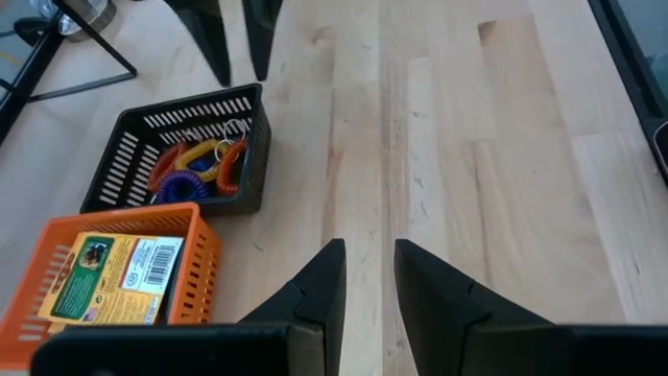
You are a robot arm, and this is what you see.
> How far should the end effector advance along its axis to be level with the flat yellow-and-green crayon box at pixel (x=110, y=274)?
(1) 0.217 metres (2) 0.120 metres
(2) 0.120 metres
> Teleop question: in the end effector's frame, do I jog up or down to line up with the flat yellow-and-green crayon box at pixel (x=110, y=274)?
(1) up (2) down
(2) down
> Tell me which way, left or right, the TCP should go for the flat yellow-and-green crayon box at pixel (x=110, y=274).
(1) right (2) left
(2) left
